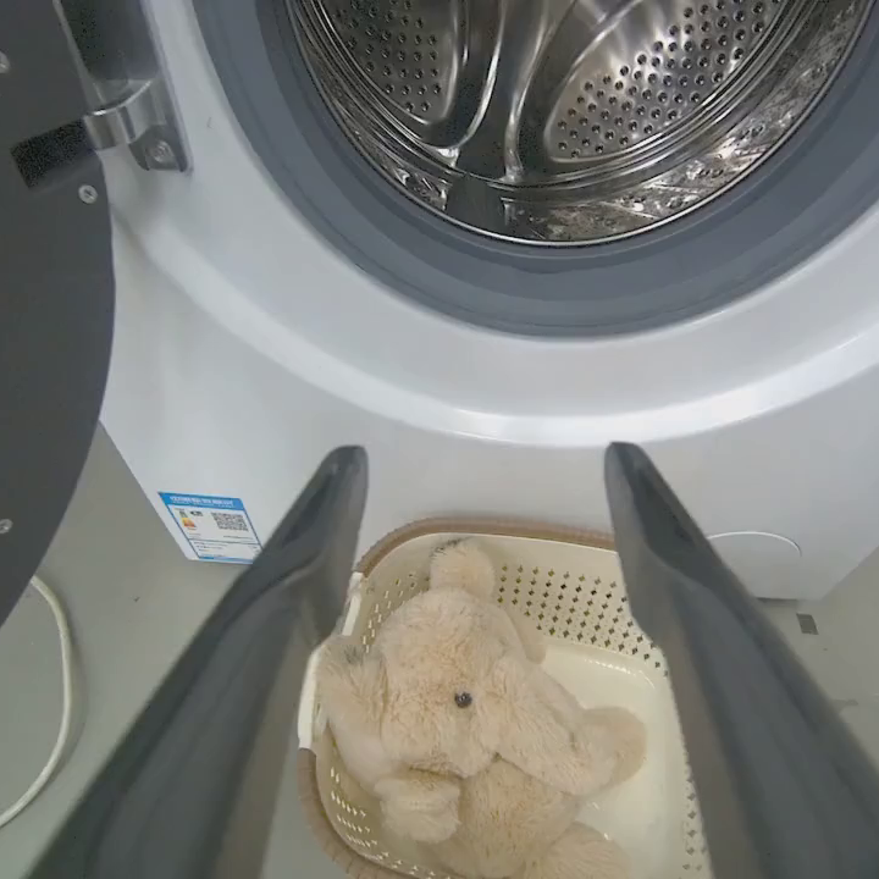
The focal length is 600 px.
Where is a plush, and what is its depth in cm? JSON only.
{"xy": [473, 742], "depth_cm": 35.0}
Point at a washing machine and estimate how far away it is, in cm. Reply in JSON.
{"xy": [640, 266], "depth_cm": 36.0}
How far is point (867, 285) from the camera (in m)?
0.323
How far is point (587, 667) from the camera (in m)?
0.530
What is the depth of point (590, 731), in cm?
37.0
